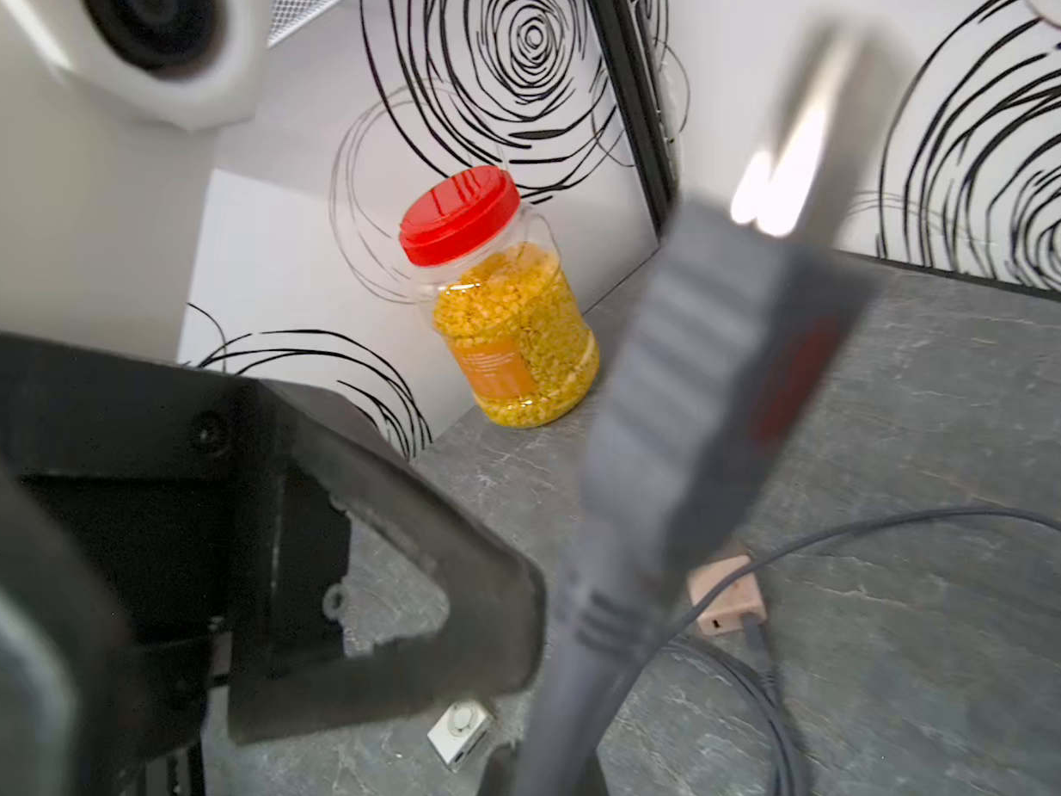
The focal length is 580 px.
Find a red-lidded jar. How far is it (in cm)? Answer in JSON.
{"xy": [481, 250], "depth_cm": 47.0}
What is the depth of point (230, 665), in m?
0.116
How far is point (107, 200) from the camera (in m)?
0.103
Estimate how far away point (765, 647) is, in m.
0.348
